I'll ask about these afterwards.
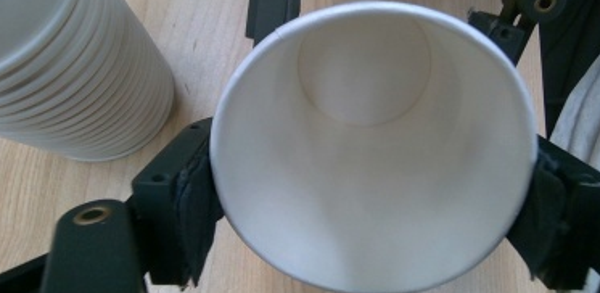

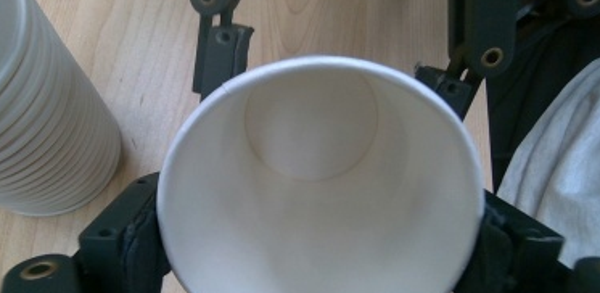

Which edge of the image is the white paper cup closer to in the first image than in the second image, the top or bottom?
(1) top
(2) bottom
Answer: (1) top
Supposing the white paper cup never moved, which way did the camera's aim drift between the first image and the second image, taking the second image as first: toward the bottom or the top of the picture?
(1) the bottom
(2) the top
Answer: (1) the bottom
